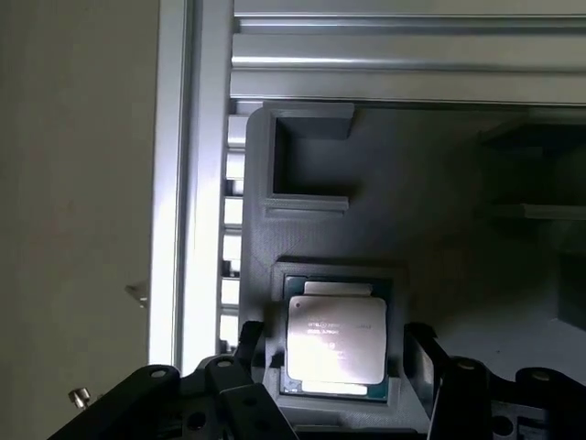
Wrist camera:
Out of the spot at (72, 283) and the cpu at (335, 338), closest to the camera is the cpu at (335, 338).
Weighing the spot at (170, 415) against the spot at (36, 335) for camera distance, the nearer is the spot at (170, 415).
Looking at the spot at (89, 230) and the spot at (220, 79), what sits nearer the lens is the spot at (220, 79).
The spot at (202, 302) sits 18 centimetres from the camera.
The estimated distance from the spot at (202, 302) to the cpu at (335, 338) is 7 centimetres.
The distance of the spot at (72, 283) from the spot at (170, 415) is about 116 centimetres.
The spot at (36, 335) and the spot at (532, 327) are 130 centimetres apart.
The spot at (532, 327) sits 16 centimetres from the camera.
